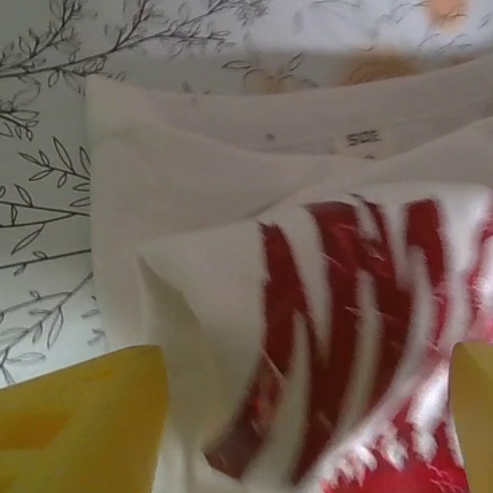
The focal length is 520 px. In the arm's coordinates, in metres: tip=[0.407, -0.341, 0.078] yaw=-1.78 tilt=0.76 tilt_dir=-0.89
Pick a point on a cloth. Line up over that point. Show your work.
Cloth: pixel (308, 276)
Going straight down, the gripper lands at: (309, 367)
Offset right in the image ≈ -0.001 m
Offset up in the image ≈ 0.016 m
Image right, in the arm's axes = (cos(yaw), sin(yaw)) = (cos(-1.78), sin(-1.78)) = (-0.208, -0.978)
Image up, in the arm's axes = (-sin(yaw), cos(yaw)) = (0.978, -0.208)
Move = offset right × image right + offset up × image up = -0.001 × (-0.208, -0.978) + 0.016 × (0.978, -0.208) = (0.016, -0.002) m
Target = tip + move = (0.407, -0.341) + (0.016, -0.002) = (0.423, -0.343) m
Distance to move = √(0.016² + (-0.002)²) = 0.016 m
Lined up to begin with (within 0.02 m)? 0.016 < 0.02, so yes
